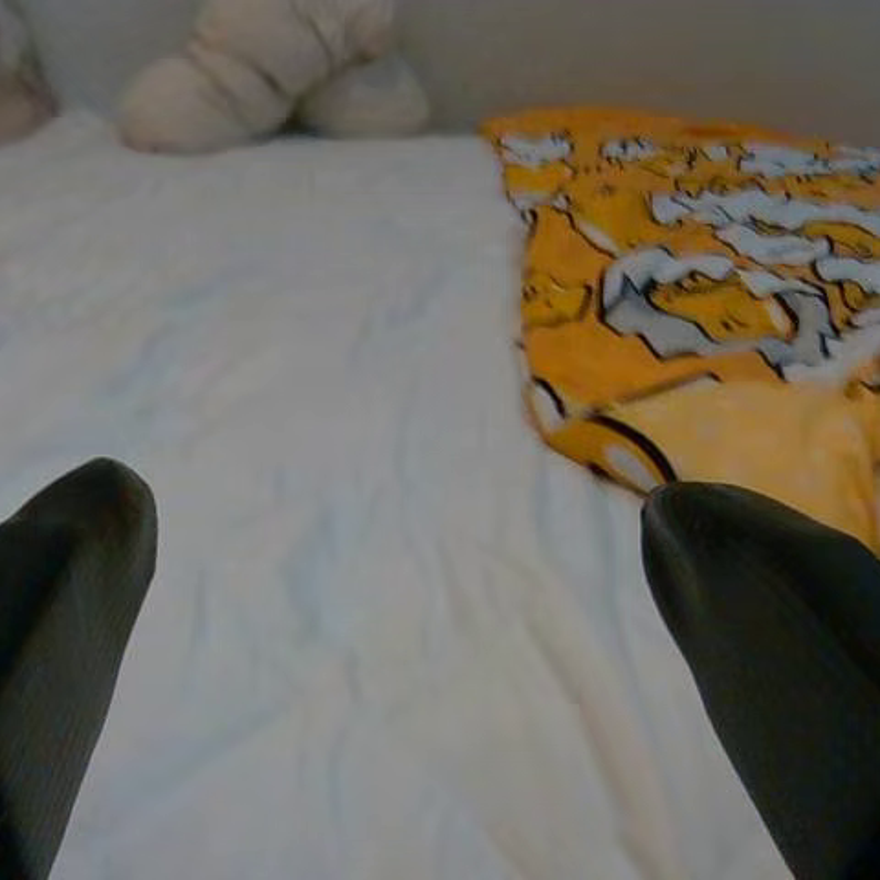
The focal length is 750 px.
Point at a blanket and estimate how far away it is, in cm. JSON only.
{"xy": [725, 310], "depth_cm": 53.0}
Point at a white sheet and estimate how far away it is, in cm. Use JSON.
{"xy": [404, 668], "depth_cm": 28.0}
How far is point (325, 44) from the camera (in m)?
1.028
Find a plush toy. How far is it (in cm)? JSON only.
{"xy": [264, 63], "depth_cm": 102.7}
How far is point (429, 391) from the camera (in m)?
0.455
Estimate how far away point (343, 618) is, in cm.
30.0
